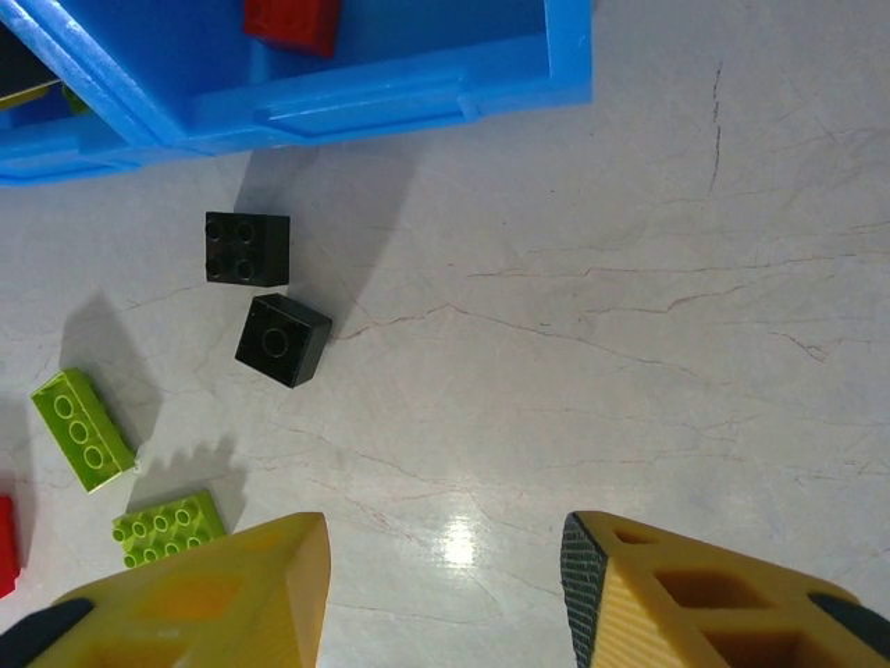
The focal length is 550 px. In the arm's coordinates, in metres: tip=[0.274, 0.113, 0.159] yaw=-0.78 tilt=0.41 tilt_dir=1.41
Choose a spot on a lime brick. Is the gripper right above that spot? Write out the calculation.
Lime brick: pixel (85, 432)
Going straight down, the gripper lands at: (531, 374)
Offset right in the picture ~ -0.246 m
Offset up in the picture ~ -0.041 m
Picture right, in the arm's axes = (cos(yaw), sin(yaw)) = (cos(-0.78), sin(-0.78)) = (0.711, -0.703)
Picture up, in the arm's axes = (-sin(yaw), cos(yaw)) = (0.703, 0.711)
Move = offset right * picture right + offset up * picture up = -0.246 * (0.711, -0.703) + (-0.041) * (0.703, 0.711) = (-0.204, 0.144) m
Target = tip + move = (0.274, 0.113) + (-0.204, 0.144) = (0.070, 0.257) m
Length of the move = sqrt((-0.204)**2 + 0.144**2) = 0.250 m
Lined up (within 0.02 m)? 0.250 >= 0.02, so no
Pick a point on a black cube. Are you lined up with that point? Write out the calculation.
Black cube: pixel (285, 334)
Going straight down, the gripper lands at: (531, 374)
Offset right in the picture ~ -0.105 m
Offset up in the picture ~ 0.018 m
Picture right, in the arm's axes = (cos(yaw), sin(yaw)) = (cos(-0.78), sin(-0.78)) = (0.711, -0.703)
Picture up, in the arm's axes = (-sin(yaw), cos(yaw)) = (0.703, 0.711)
Move = offset right * picture right + offset up * picture up = -0.105 * (0.711, -0.703) + 0.018 * (0.703, 0.711) = (-0.062, 0.087) m
Target = tip + move = (0.274, 0.113) + (-0.062, 0.087) = (0.212, 0.200) m
Length of the move = sqrt((-0.062)**2 + 0.087**2) = 0.107 m
Lined up (within 0.02 m)? 0.107 >= 0.02, so no
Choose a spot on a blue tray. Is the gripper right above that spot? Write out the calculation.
Blue tray: pixel (174, 82)
Going straight down, the gripper lands at: (531, 374)
Offset right in the picture ~ -0.118 m
Offset up in the picture ~ 0.112 m
Picture right, in the arm's axes = (cos(yaw), sin(yaw)) = (cos(-0.78), sin(-0.78)) = (0.711, -0.703)
Picture up, in the arm's axes = (-sin(yaw), cos(yaw)) = (0.703, 0.711)
Move = offset right * picture right + offset up * picture up = -0.118 * (0.711, -0.703) + 0.112 * (0.703, 0.711) = (-0.005, 0.163) m
Target = tip + move = (0.274, 0.113) + (-0.005, 0.163) = (0.269, 0.276) m
Length of the move = sqrt((-0.005)**2 + 0.163**2) = 0.163 m
Lined up (within 0.02 m)? 0.163 >= 0.02, so no
